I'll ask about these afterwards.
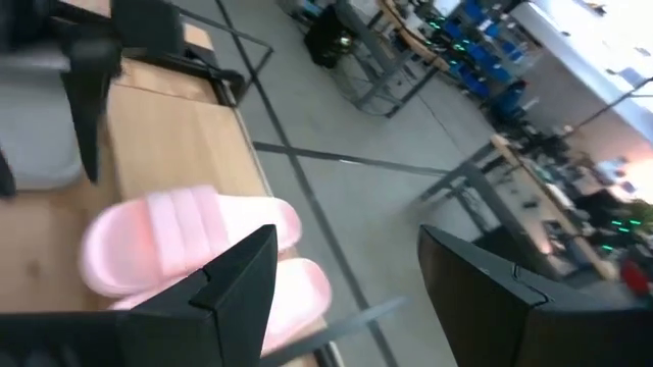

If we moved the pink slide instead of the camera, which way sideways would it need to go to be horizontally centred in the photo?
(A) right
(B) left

A

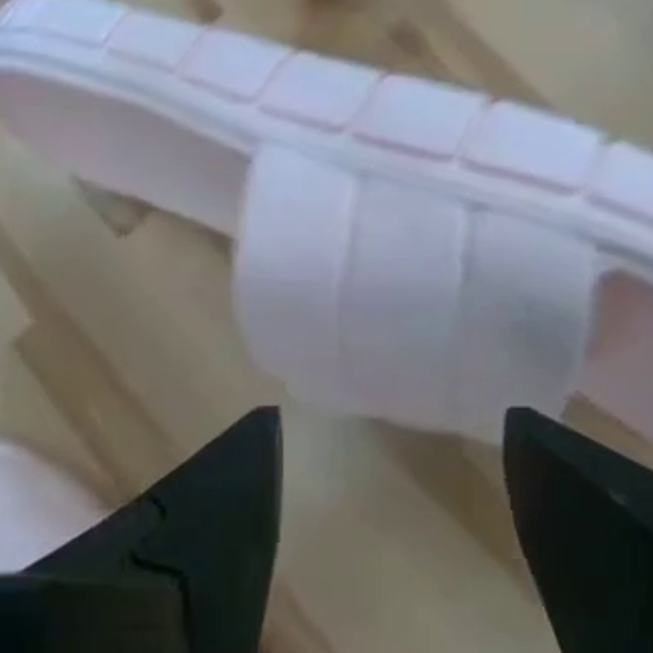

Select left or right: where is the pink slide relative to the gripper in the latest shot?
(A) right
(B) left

A

